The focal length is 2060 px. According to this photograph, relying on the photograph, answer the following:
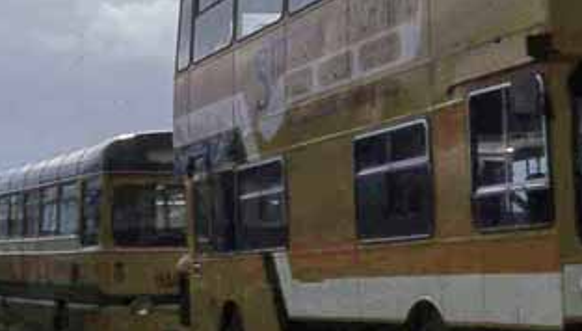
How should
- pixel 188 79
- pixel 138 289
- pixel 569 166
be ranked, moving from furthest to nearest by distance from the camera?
pixel 138 289 > pixel 188 79 > pixel 569 166

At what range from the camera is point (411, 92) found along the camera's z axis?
13.9 metres

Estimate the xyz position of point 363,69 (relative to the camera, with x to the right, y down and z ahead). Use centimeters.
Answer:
(53, -69, 1495)

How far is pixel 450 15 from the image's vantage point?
1316cm

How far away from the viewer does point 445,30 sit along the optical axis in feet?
43.5

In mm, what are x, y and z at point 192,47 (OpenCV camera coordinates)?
(-986, -1184, 20750)

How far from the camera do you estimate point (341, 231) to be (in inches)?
614

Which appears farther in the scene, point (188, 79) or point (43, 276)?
point (43, 276)

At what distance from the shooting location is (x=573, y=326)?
1123cm

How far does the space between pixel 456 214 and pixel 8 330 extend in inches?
777

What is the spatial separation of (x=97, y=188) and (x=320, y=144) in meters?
10.6

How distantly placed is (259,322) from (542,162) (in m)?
7.04

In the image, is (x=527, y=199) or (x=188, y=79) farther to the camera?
(x=188, y=79)

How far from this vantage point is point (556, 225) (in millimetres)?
11307

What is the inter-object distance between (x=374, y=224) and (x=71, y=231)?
1304cm

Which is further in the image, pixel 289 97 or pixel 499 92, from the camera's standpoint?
pixel 289 97

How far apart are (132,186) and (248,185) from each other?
310 inches

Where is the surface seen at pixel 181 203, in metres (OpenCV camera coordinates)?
(-1.40, 0.49, 26.45)

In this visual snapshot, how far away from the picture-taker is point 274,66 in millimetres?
17450

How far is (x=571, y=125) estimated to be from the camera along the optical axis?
11.3 metres

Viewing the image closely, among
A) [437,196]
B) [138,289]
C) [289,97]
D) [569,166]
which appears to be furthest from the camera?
[138,289]

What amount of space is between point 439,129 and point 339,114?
2.40m

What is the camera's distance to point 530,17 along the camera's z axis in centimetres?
1172
